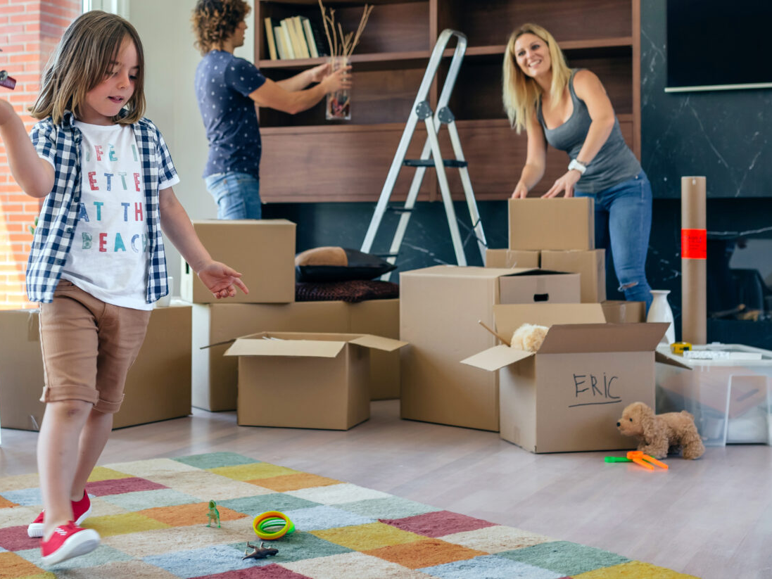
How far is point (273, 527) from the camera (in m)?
1.693
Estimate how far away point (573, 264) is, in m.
2.979
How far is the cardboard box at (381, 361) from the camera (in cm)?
336.7
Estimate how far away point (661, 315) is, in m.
3.082
